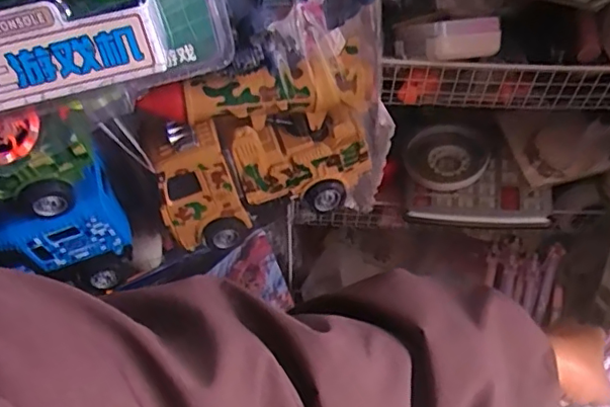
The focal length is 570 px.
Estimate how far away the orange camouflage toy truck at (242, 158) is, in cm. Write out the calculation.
Endpoints: (139, 142), (373, 80)
Physical size ≈ 15.8 cm
Size in pixels = √((373 - 139)² + (142 - 80)²) = 242 px
Distance = focal length × physical size / size in pixels = 570 × 15.8 / 242 = 37.2 cm
